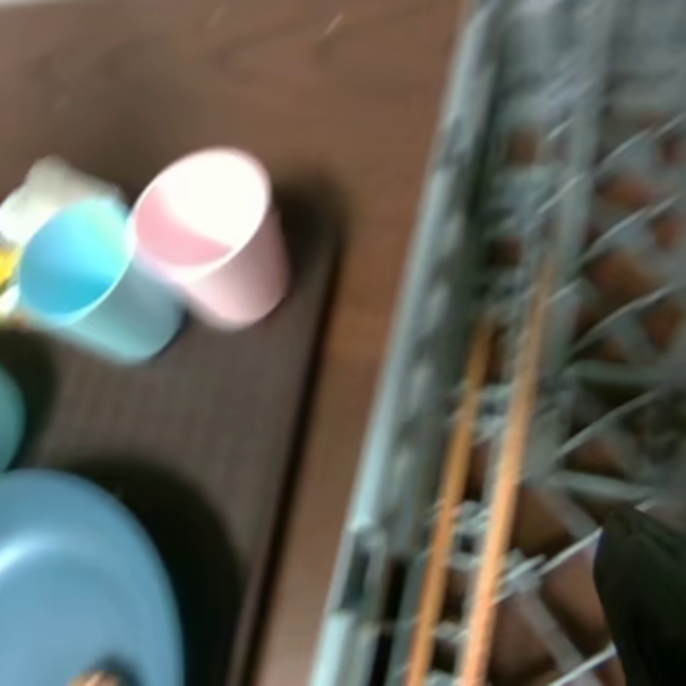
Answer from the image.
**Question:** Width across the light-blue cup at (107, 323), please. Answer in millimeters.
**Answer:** My estimate is 64 mm.

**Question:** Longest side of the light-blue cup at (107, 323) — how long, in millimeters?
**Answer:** 97 mm, roughly.

